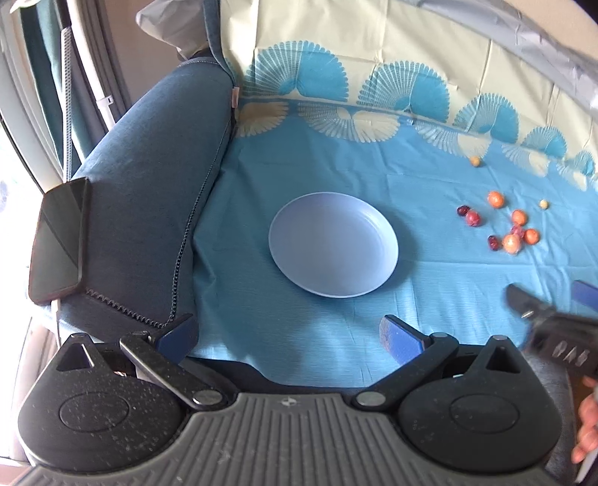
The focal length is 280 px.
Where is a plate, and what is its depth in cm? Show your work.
Position in the image: (331, 243)
Endpoints: (269, 245), (397, 245)
Apparent size = 397 − 269 = 128 px
Physical size ≈ 19.7 cm
Depth = focal length × physical size / apparent size = 280 × 19.7 / 128 = 43.1 cm
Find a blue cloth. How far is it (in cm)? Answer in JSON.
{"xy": [447, 284], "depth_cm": 39.2}
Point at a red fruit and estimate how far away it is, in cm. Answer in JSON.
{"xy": [472, 218], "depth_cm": 45.3}
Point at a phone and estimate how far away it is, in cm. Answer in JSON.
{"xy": [59, 242], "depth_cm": 22.0}
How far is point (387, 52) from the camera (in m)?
0.536
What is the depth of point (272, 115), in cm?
65.9
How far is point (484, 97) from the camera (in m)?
0.569
